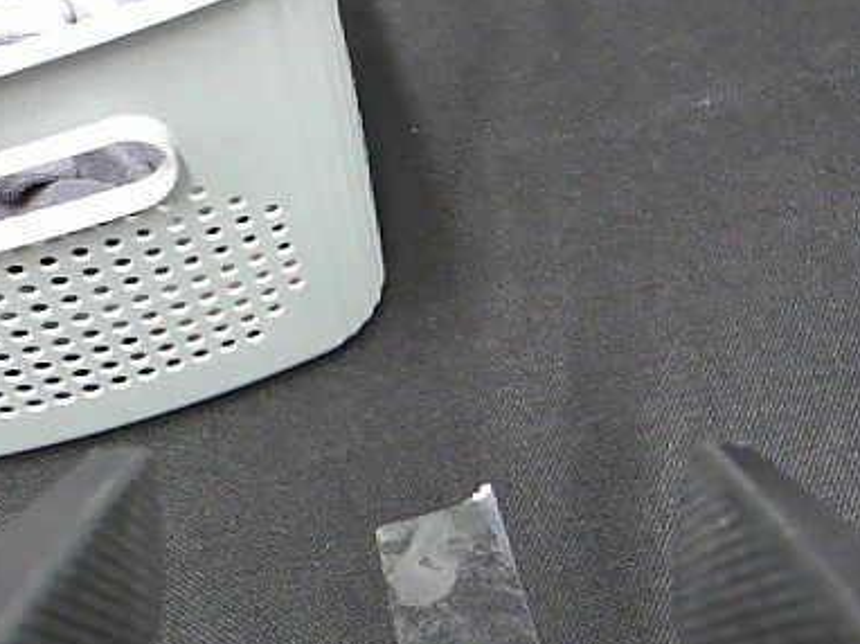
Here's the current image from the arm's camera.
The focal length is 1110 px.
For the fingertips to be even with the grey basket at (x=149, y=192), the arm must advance 21.8 centimeters.
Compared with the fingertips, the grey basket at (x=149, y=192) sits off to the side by 7.7 centimeters to the left.
